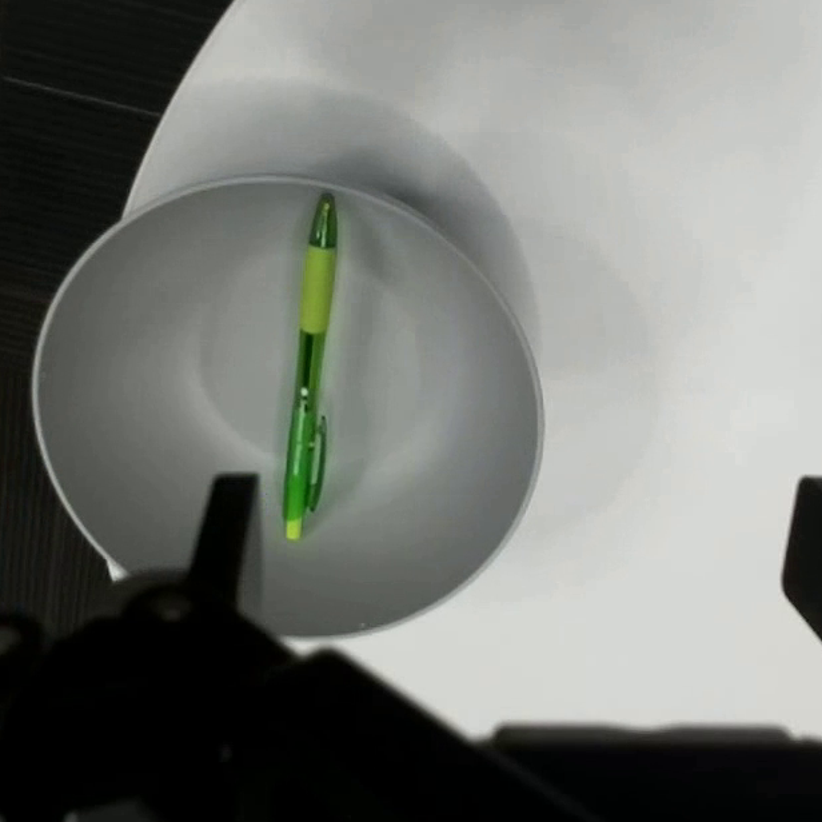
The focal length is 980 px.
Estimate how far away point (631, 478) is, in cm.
39.4
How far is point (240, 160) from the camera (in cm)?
35.9
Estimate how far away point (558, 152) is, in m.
0.344
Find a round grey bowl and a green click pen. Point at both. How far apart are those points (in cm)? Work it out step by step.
Round grey bowl: pixel (172, 320), depth ~ 37.1 cm
Green click pen: pixel (308, 427), depth ~ 37.7 cm
Difference in the image plane ~ 6.5 cm
Depth difference = 37.7 - 37.1 = 0.6 cm
Total distance = sqrt(difference in the image plane**2 + depth difference**2) = sqrt(6.5**2 + 0.6**2) = 6.5 cm
